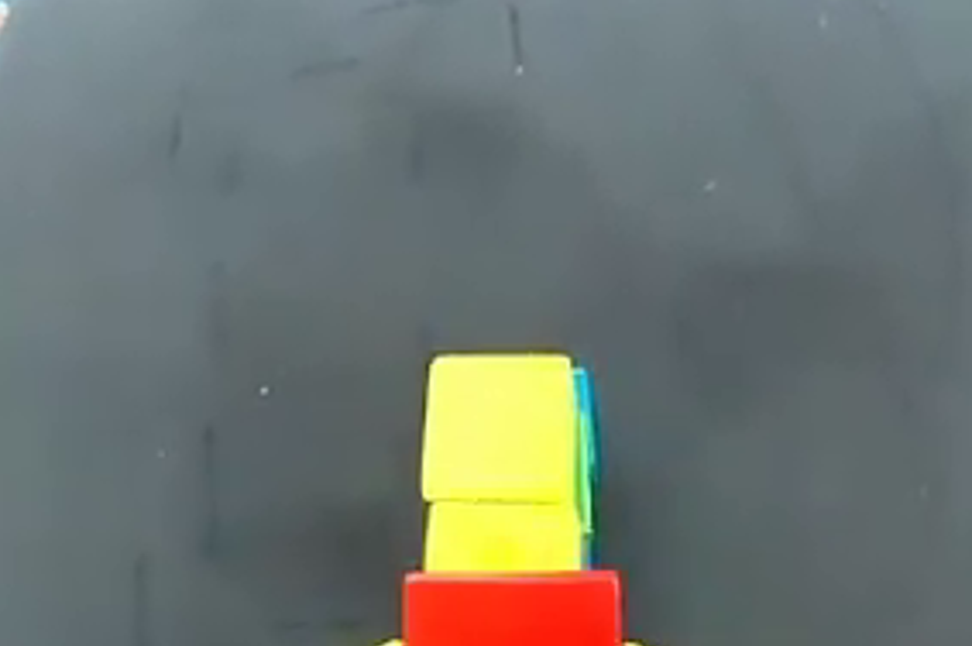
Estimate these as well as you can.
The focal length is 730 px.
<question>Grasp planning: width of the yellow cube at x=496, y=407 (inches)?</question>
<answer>1.3 inches</answer>
